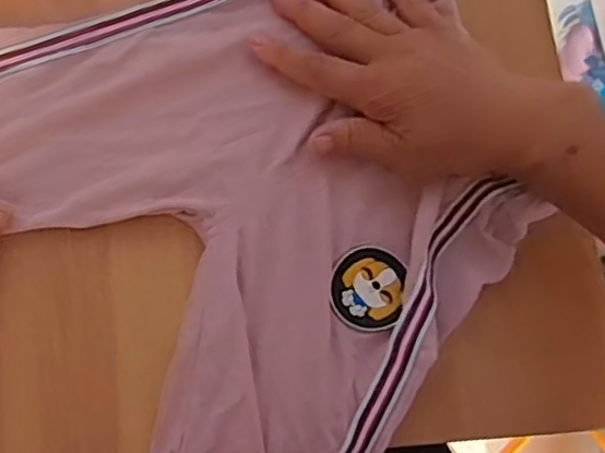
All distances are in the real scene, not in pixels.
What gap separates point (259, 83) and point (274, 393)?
0.183 meters

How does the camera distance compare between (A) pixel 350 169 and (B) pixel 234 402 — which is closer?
(B) pixel 234 402

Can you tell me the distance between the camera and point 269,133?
0.402 meters

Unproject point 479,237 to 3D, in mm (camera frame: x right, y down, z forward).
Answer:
(100, 7, 400)

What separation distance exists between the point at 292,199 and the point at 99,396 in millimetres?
154

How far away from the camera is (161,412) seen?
35.0cm

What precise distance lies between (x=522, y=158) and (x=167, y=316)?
205mm

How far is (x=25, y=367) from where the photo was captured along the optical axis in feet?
1.150

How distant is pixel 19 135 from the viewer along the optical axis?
384mm

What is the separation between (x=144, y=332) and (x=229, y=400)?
61 mm

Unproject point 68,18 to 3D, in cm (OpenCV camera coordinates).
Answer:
(-14.7, -13.0, 41.9)

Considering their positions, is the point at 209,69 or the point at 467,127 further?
the point at 209,69

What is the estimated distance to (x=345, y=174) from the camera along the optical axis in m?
0.402

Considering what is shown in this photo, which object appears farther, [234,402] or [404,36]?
[404,36]

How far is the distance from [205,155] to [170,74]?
57 mm

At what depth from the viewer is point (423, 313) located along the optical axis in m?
0.372

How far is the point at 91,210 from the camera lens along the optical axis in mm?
375

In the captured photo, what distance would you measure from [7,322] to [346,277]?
0.192 m

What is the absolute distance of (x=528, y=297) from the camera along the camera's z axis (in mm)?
408

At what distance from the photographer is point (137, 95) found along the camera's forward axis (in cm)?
40.3

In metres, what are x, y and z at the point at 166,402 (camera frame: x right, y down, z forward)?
(-0.073, 0.094, 0.350)
